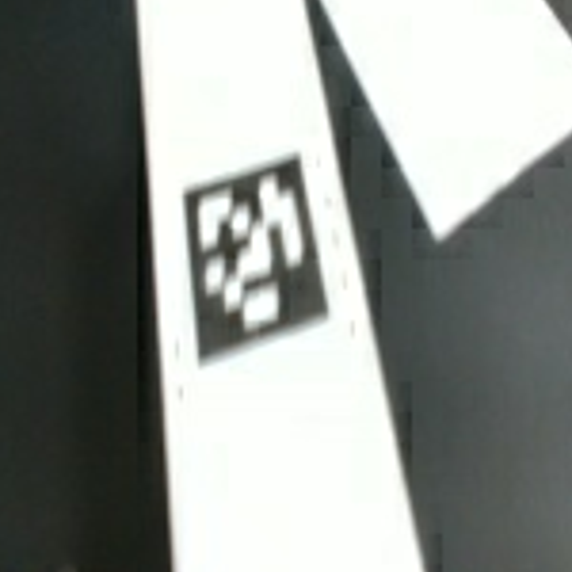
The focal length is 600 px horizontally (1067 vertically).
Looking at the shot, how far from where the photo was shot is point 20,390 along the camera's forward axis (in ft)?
0.401

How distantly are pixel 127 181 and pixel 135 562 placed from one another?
5.4cm

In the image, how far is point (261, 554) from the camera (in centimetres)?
7.5

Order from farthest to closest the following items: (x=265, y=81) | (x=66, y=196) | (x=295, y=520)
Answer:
(x=66, y=196)
(x=265, y=81)
(x=295, y=520)

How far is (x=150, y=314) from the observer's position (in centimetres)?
12.8

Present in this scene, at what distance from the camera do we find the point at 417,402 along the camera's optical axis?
0.118m

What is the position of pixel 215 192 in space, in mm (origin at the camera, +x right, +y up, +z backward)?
(-12, 9, -99)

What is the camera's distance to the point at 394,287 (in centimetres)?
12.8

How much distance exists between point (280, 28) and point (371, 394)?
0.050 metres

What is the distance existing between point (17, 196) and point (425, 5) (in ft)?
0.346

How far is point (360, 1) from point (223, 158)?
7.4cm

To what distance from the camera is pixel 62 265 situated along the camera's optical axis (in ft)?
0.438

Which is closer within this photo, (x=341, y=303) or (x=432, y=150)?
(x=341, y=303)

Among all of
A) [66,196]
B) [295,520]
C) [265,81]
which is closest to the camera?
[295,520]

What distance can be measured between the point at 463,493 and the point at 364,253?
1.44 inches

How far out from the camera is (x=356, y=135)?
145mm

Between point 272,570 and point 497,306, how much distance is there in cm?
7.2

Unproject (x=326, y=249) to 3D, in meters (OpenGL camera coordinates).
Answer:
(0.006, 0.003, -0.093)

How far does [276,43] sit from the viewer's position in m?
0.113

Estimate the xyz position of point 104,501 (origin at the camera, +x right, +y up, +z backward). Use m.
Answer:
(-0.034, -0.023, -0.113)

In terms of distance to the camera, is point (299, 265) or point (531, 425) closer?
point (299, 265)

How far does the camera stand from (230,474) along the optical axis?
0.260ft

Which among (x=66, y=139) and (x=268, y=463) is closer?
(x=268, y=463)
